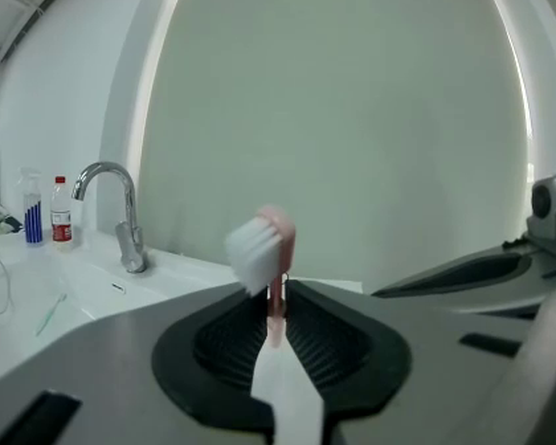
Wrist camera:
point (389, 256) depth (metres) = 0.568
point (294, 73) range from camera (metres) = 0.511
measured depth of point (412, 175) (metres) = 0.520
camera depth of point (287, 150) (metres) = 0.554
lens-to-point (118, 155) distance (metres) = 0.554
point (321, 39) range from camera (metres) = 0.477
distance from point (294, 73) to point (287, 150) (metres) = 0.255
